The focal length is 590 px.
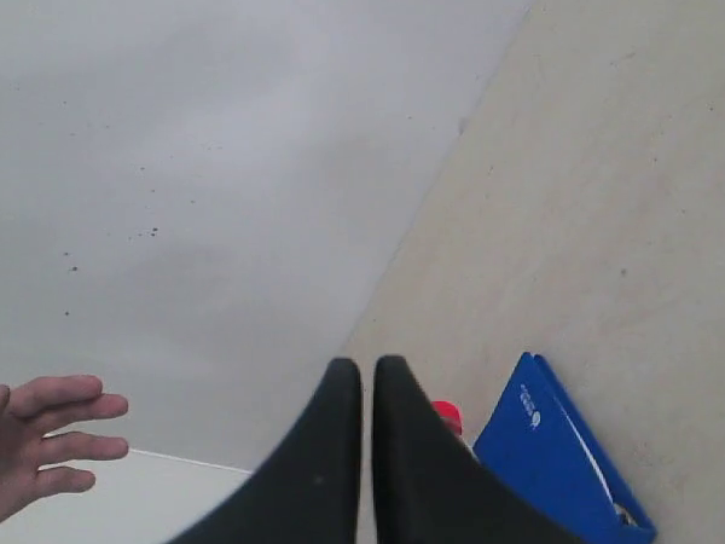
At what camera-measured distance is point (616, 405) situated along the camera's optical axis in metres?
0.350

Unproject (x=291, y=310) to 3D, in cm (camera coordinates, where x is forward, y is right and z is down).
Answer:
(86.3, -10.2, 5.5)

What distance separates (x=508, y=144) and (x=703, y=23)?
0.238 meters

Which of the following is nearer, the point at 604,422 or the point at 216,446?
the point at 604,422

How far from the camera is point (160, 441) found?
40.97 inches

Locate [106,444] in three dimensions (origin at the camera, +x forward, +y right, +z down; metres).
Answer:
(0.450, -0.187, 0.126)

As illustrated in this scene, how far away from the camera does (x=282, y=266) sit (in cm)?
81.1

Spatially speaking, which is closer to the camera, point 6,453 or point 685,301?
point 685,301

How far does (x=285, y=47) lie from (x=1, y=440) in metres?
0.431

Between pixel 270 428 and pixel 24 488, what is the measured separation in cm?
61.4

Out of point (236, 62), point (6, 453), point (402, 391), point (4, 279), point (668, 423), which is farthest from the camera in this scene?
point (4, 279)

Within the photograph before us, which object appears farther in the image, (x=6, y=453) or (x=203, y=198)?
(x=203, y=198)

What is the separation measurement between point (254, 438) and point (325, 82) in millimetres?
641

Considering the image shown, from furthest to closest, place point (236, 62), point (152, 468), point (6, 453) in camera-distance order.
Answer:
point (152, 468)
point (236, 62)
point (6, 453)

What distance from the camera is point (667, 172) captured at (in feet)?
1.167

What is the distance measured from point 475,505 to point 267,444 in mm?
1022

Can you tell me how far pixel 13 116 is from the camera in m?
0.654

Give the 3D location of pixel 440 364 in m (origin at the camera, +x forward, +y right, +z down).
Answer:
(0.603, 0.078, 0.092)

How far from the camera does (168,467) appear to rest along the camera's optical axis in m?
1.001

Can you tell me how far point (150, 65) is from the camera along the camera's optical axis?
623 mm

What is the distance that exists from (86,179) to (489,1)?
49.7cm

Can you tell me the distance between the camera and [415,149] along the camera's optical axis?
70.1cm

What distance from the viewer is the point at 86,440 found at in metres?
0.444
